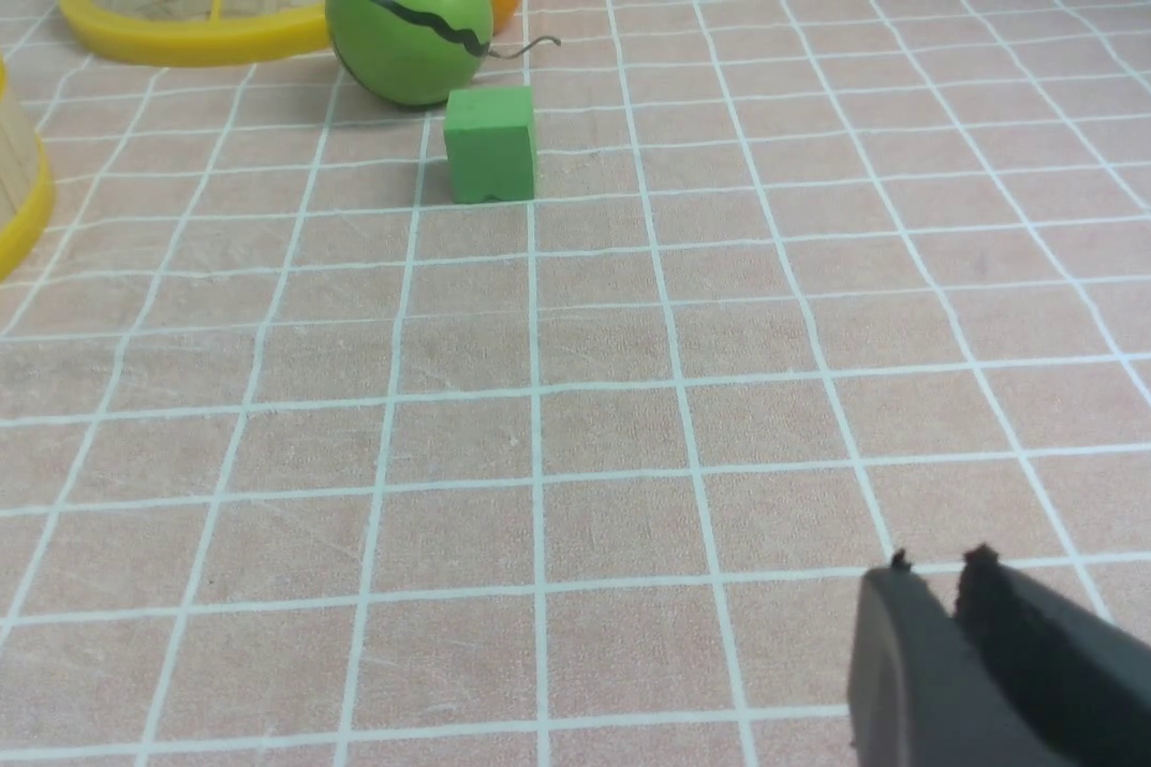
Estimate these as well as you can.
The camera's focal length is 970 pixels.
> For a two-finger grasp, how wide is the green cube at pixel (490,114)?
36 millimeters
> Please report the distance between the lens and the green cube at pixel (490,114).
404 millimeters
